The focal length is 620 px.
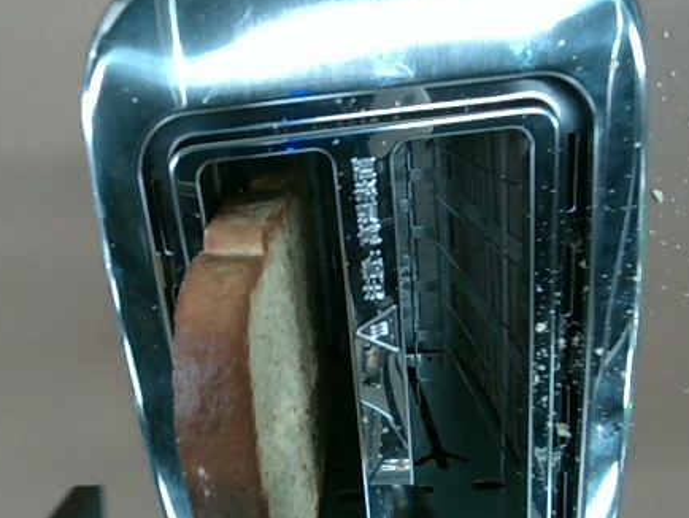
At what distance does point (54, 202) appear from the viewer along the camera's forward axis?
339 mm

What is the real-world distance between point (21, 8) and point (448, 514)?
31.5 centimetres

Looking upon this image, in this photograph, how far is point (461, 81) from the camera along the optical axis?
0.520ft

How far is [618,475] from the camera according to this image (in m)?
0.200

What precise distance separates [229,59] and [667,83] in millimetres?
282

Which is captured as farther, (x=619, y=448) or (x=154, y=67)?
(x=619, y=448)

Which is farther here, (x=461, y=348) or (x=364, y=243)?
(x=461, y=348)

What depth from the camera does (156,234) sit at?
165 mm

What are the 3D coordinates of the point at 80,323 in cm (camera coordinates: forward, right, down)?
(36.2, -16.2, 3.9)

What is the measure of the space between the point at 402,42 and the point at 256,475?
0.358ft

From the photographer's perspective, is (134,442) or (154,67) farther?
(134,442)

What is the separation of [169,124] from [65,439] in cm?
30.8

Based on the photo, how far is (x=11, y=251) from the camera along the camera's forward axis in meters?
0.346

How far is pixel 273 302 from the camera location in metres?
0.155

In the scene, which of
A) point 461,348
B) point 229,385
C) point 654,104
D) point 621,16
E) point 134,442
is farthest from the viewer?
point 134,442

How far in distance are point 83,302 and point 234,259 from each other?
0.807ft

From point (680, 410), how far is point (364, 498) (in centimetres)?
29.4

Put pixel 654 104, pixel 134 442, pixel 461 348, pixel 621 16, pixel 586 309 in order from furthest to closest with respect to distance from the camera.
pixel 134 442 → pixel 654 104 → pixel 461 348 → pixel 586 309 → pixel 621 16

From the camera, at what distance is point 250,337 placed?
0.452 ft

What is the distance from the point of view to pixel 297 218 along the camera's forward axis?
181mm

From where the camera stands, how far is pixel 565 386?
0.617 ft

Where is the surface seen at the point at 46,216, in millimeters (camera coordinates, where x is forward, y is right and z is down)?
(341, -172, -24)

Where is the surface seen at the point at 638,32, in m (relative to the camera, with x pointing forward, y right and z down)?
(0.161, 0.073, -0.056)
